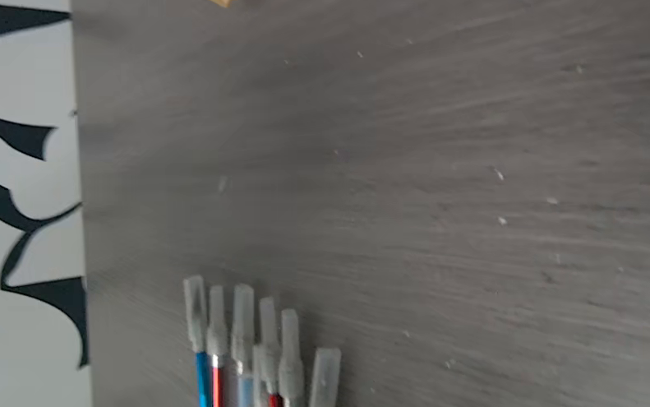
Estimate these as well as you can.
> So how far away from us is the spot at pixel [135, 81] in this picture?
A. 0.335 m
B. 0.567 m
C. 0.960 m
B
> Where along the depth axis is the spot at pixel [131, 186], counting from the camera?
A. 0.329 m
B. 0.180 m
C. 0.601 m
C
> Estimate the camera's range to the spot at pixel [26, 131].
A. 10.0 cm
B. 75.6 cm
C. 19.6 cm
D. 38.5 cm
B
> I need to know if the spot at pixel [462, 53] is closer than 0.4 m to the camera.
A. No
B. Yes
B
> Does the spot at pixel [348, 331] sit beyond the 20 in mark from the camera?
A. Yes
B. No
B
